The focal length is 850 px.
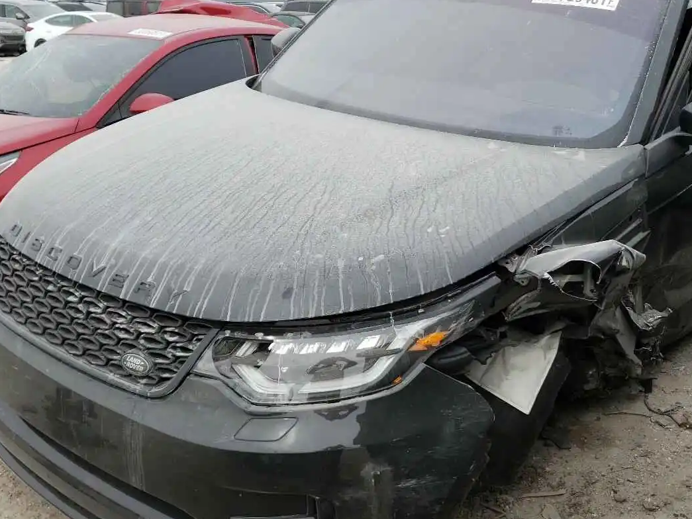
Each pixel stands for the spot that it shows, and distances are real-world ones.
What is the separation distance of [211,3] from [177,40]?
7.59 metres

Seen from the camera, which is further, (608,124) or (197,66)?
(197,66)

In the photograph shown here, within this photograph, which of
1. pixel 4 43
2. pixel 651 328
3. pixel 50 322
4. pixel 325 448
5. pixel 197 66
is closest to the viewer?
pixel 325 448

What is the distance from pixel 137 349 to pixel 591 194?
1345 millimetres

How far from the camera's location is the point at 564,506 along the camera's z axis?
9.17 feet

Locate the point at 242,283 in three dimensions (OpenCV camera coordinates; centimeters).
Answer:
(-24, 6, 202)

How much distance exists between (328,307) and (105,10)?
27.5 meters

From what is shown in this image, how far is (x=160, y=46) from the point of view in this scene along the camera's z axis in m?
5.19

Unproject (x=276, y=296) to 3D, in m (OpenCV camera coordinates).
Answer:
(-0.16, 0.09, 1.99)

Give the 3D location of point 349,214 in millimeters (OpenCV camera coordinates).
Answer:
(11, -118, 2207)

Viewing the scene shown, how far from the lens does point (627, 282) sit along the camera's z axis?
2.54 meters

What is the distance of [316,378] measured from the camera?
196cm

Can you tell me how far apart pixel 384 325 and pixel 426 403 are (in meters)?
0.21

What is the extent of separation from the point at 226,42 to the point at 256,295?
395cm

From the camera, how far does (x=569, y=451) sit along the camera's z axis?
10.1 feet

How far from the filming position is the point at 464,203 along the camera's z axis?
2.28 m

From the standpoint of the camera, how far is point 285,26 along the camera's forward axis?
21.5ft

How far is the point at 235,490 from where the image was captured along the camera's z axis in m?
1.95

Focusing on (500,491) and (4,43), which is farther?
(4,43)

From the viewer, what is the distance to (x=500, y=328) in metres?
2.21

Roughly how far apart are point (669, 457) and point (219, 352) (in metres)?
1.92

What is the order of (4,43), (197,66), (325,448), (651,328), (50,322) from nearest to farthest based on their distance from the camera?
1. (325,448)
2. (50,322)
3. (651,328)
4. (197,66)
5. (4,43)

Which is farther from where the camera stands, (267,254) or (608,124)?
(608,124)
